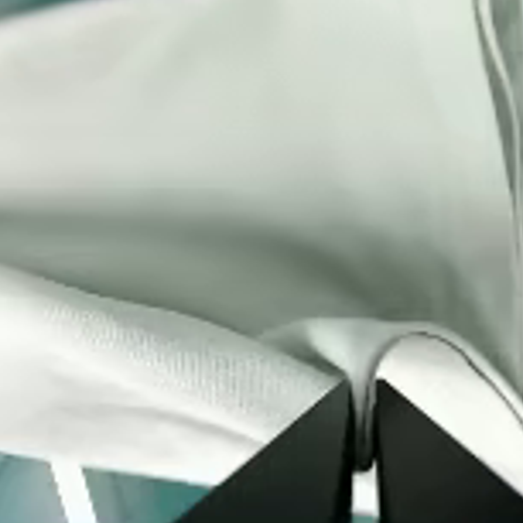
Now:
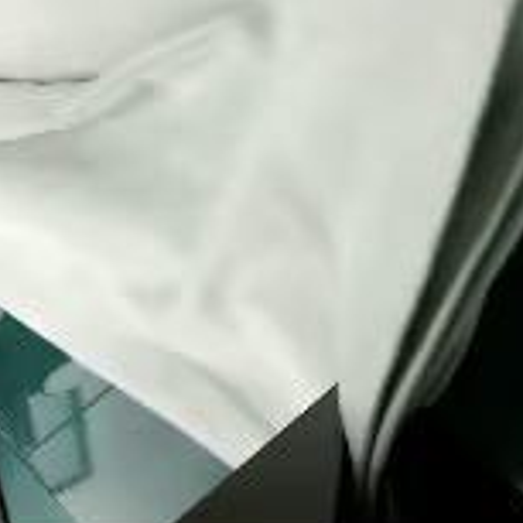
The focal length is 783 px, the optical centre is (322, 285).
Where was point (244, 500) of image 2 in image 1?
on the gripper
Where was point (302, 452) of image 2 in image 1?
on the gripper
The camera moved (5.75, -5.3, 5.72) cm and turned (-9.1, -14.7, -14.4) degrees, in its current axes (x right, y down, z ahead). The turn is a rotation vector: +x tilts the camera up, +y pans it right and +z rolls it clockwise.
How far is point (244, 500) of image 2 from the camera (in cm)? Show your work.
Same point in image 1: it moves with the camera, so can't triangulate
Depth ≈ 11.1 cm
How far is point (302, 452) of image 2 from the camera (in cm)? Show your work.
Same point in image 1: it moves with the camera, so can't triangulate
Depth ≈ 12.8 cm
